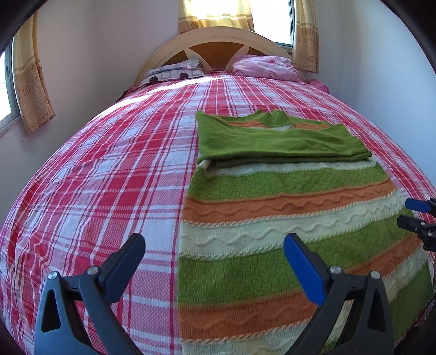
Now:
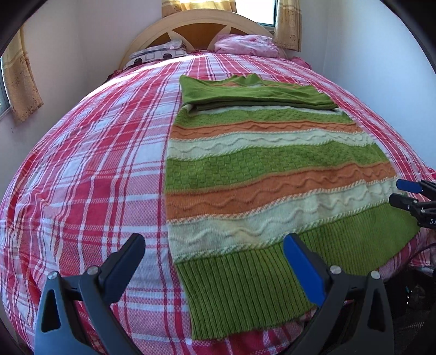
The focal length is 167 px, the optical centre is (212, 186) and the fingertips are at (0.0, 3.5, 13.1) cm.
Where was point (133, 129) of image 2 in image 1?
[138, 187]
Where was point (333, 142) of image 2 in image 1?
[373, 223]
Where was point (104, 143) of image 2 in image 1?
[105, 201]
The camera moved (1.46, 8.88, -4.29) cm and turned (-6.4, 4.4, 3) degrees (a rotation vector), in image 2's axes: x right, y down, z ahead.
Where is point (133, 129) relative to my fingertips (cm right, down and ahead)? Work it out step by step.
In image 1: (138, 187)
Lens distortion: too large to triangulate
Depth ≈ 27.9 cm
Right of the camera ≈ -15.1 cm
Down from the camera ≈ -10.8 cm
From the fingertips = (right, down, depth) - fingertips = (-15.1, -10.8, 27.9) - (0.0, 3.5, 13.1) = (-15.1, -14.3, 14.8) cm
Between the fingers? no
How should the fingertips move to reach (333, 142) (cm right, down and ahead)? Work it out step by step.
In image 1: (373, 223)
Lens distortion: too large to triangulate
Depth ≈ 20.1 cm
Right of the camera ≈ 18.6 cm
Down from the camera ≈ -6.9 cm
From the fingertips = (right, down, depth) - fingertips = (18.6, -6.9, 20.1) - (0.0, 3.5, 13.1) = (18.6, -10.4, 7.0) cm
Between the fingers? no
